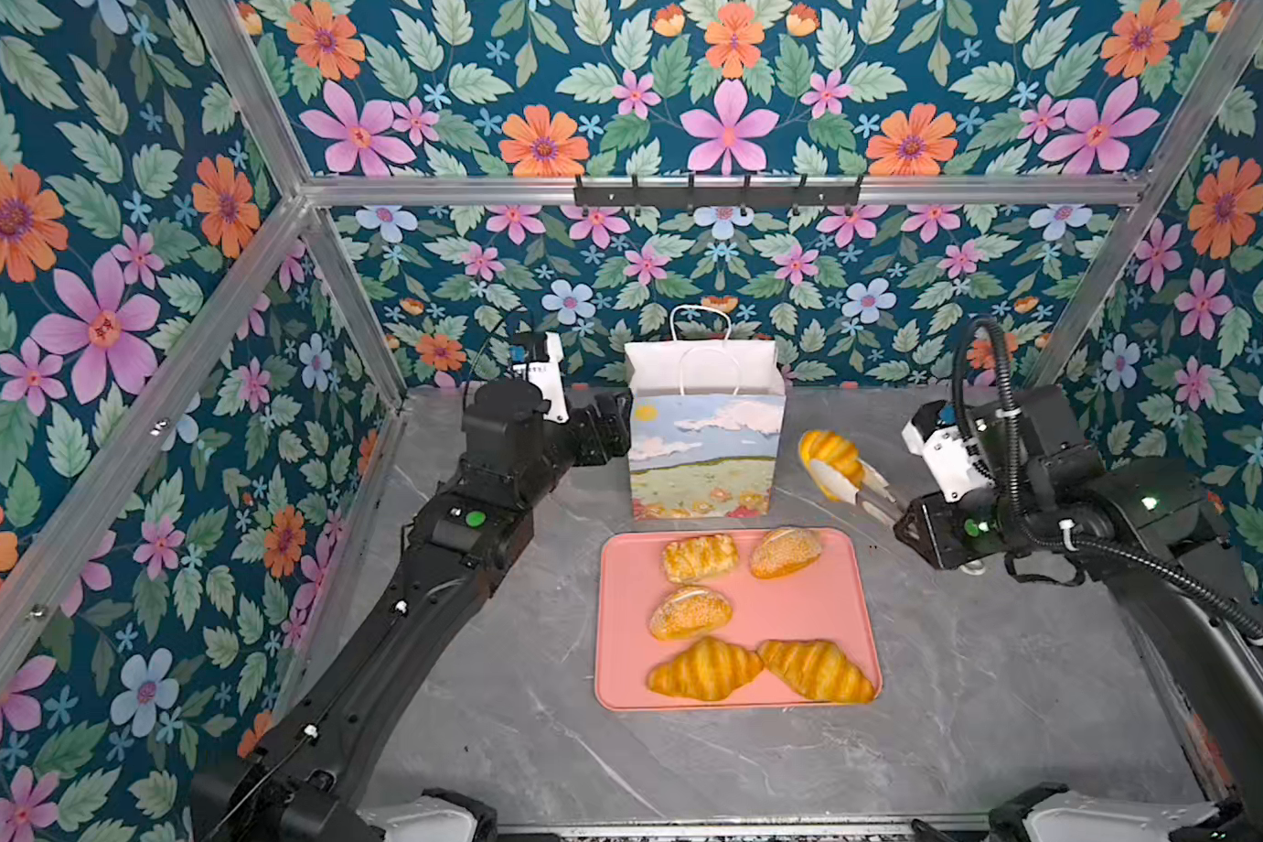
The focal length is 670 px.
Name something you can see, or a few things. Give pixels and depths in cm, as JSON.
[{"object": "braided bread loaf", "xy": [687, 560], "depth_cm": 96.3}, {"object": "black hook rail", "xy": [691, 193], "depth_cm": 92.2}]
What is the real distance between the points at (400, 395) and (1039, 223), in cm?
111.9
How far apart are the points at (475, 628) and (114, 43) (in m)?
0.763
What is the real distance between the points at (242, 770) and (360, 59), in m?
0.809
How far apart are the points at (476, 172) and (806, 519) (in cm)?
70.8
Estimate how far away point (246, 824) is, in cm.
44.2
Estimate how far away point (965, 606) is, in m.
0.960
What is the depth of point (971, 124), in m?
0.890
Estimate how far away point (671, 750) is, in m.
0.845
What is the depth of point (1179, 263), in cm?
91.3
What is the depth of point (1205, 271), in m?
0.874
